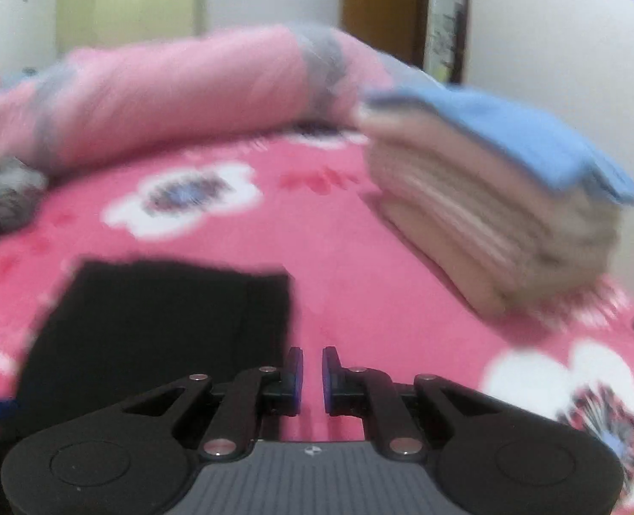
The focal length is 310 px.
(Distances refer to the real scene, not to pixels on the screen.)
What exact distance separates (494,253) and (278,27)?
699 mm

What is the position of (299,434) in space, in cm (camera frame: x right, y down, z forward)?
(-1.0, 10.2, 16.5)

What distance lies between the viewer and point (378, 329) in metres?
0.25

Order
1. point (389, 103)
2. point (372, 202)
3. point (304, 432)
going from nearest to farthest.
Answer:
point (304, 432)
point (389, 103)
point (372, 202)

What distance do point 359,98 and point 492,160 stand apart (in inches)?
24.25

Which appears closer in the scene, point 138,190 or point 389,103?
point 389,103

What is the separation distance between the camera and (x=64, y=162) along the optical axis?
1.680ft

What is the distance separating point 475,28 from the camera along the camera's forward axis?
4.449ft

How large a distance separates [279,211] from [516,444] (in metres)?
0.40

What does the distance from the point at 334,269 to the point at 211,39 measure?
60.8cm

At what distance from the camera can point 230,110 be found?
0.61 m

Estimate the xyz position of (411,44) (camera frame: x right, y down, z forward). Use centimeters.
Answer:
(77.2, -176.3, 210.8)

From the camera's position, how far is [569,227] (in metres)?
0.21

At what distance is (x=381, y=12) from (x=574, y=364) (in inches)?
100.71

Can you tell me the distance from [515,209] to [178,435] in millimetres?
267

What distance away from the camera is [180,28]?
1581 millimetres

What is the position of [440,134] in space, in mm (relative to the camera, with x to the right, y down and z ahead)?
(118, -120, 274)

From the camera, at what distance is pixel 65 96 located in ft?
1.43

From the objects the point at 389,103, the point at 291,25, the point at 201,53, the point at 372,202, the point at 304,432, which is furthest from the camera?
the point at 291,25

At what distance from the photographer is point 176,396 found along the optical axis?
74mm

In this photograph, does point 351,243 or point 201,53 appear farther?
point 201,53

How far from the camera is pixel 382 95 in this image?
0.34m

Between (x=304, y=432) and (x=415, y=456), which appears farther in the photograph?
(x=304, y=432)
